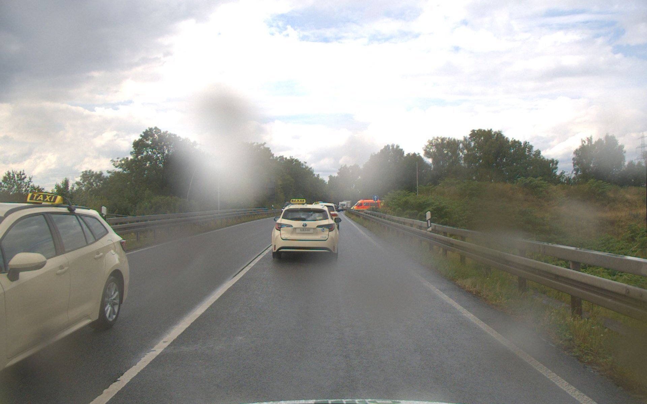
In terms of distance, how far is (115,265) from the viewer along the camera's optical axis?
21.1ft

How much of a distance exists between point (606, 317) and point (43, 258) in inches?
276

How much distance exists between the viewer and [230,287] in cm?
968

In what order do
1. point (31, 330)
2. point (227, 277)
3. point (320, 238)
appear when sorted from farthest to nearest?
1. point (320, 238)
2. point (227, 277)
3. point (31, 330)

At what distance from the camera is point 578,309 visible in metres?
7.31

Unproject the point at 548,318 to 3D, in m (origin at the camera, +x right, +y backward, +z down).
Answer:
(2.79, -6.91, 1.45)

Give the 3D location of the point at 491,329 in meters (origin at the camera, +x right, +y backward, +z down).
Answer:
(1.98, -6.64, 1.53)

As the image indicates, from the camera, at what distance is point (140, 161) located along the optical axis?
7792 centimetres

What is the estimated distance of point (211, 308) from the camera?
778 cm

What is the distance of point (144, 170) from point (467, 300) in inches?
2899

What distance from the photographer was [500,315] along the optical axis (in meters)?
7.53

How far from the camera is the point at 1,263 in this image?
186 inches

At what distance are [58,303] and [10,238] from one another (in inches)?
32.3

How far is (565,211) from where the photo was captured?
67.6 meters

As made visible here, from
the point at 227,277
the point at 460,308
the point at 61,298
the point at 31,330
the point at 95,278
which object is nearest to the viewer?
the point at 31,330

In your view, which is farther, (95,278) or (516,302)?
(516,302)

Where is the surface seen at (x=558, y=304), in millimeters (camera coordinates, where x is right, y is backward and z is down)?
(3372, -7982, 1479)

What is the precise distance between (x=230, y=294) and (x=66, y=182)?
2510 inches

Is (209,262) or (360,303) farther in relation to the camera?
(209,262)

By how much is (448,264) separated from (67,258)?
871cm

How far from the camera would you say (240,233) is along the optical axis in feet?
85.3

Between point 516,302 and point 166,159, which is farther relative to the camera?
point 166,159

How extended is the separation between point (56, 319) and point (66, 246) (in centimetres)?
68
